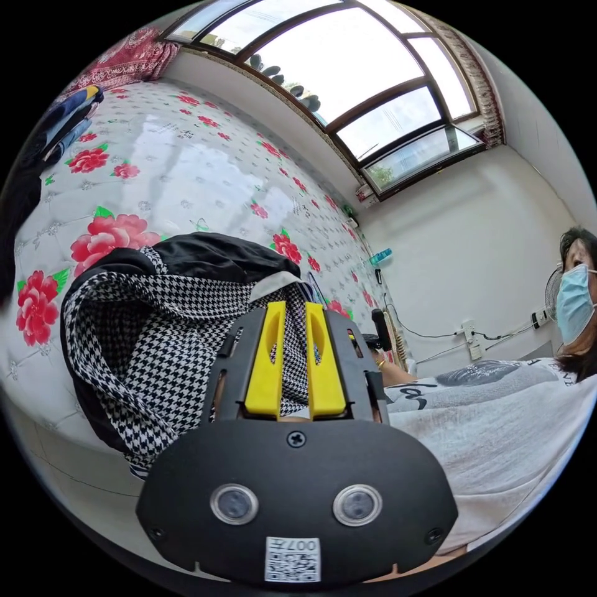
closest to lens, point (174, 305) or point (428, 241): Point (174, 305).
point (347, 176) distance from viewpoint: 163 centimetres.
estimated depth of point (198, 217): 37 centimetres.
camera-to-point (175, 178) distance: 34 centimetres.
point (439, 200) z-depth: 135 centimetres.
